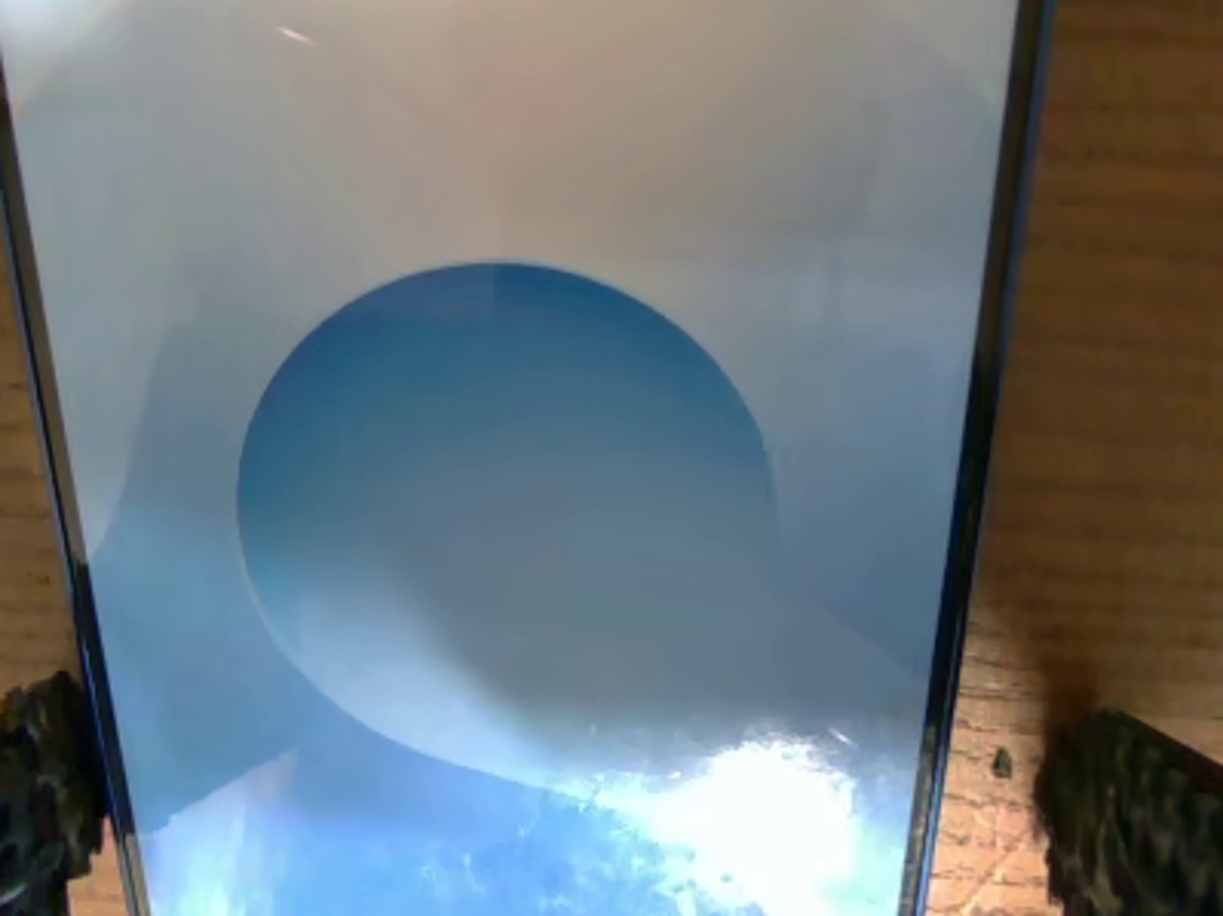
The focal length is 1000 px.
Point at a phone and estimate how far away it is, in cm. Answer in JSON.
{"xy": [510, 154], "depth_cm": 7.1}
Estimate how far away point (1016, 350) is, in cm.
8.4
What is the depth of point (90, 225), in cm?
7.4
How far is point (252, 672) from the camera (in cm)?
8.6
